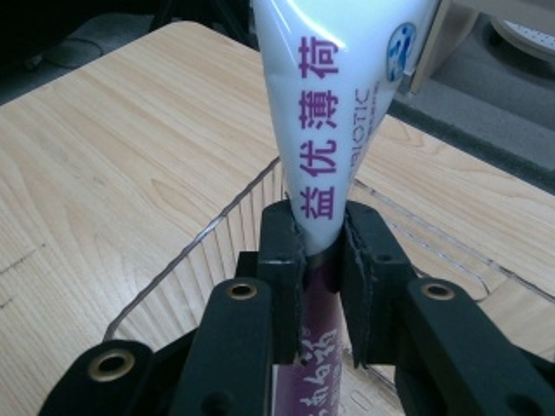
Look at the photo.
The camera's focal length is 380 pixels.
- the surface at x=42, y=248 depth estimate: 0.236 meters
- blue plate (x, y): not in this picture
- white tube position in the image: x=325, y=111
